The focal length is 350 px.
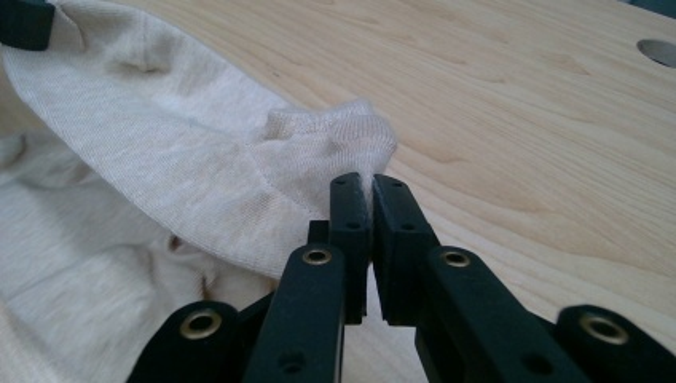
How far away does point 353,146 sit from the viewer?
0.342ft

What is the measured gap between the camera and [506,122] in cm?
22.9

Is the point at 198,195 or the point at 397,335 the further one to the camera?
the point at 397,335

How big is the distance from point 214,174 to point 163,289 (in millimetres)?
52

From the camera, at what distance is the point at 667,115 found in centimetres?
24.8

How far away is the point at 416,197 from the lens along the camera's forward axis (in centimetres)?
18.4

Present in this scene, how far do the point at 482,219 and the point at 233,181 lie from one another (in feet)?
0.429

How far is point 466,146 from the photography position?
211 mm

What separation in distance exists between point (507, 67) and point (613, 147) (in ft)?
0.312

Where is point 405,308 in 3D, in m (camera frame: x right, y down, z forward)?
(0.015, 0.026, 0.076)

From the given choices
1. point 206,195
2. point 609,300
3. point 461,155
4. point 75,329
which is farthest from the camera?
point 461,155

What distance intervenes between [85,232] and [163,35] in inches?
3.64

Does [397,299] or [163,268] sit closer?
[397,299]

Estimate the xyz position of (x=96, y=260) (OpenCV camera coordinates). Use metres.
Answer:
(-0.092, 0.027, 0.131)

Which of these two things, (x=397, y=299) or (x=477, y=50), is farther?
(x=477, y=50)

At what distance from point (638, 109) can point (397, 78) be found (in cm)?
17.6

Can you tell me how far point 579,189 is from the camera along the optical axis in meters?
0.197

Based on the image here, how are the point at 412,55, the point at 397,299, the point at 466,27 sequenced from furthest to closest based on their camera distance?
the point at 466,27, the point at 412,55, the point at 397,299

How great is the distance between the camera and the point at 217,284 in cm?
13.3

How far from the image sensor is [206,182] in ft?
0.334

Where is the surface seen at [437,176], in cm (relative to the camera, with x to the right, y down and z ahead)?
(5.6, -0.8, 19.4)

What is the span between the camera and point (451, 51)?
0.279m

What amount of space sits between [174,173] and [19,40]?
9.1cm
